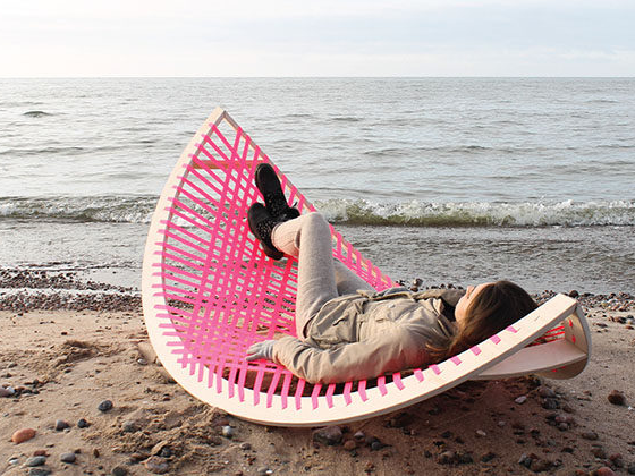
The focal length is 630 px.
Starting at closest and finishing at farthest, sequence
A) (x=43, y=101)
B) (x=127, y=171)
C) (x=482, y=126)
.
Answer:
(x=127, y=171), (x=482, y=126), (x=43, y=101)

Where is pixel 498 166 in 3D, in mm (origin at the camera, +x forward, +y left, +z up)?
(13004, -3752, 1493)

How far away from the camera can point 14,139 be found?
1721cm

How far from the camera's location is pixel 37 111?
2584 cm

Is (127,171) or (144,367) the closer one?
(144,367)

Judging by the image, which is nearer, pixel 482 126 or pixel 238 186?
pixel 238 186

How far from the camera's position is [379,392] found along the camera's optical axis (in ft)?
6.90

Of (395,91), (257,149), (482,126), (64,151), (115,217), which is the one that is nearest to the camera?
(257,149)

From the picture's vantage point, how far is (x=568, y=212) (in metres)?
8.84

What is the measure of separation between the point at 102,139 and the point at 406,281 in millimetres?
13565

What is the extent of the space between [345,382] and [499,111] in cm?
2554

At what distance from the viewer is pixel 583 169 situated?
12.5 m

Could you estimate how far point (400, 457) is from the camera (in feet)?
7.52

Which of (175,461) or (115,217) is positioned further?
(115,217)

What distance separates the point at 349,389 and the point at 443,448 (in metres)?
0.43

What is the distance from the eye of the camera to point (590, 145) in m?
15.7

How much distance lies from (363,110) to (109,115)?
401 inches

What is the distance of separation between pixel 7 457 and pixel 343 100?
3199 centimetres

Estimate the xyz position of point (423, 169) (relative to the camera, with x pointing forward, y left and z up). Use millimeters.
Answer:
(12659, -2137, 1381)

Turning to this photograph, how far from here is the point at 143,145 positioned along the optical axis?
16099 mm

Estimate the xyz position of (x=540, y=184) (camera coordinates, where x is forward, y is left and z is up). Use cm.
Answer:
(1115, -397, 96)

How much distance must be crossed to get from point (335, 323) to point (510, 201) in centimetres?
758

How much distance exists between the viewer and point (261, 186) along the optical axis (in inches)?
145
